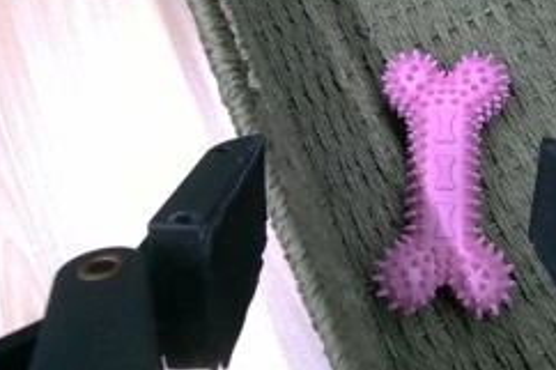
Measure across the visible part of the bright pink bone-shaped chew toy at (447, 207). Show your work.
Physical span ~ 9.2 cm
Edge pixels: (444, 284), (454, 73)
Apparent span = sqrt((454 - 444)**2 + (284 - 73)**2) = 211 px
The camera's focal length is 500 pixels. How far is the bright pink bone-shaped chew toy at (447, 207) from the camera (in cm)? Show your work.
Distance = focal length * physical span / apparent span = 500 * 9.2 / 211 = 21.8 cm
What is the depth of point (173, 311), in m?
0.071
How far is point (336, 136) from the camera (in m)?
0.255
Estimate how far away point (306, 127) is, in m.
0.259
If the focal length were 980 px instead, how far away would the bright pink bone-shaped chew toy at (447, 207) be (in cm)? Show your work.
Distance = focal length * physical span / apparent span = 980 * 9.2 / 211 = 42.7 cm
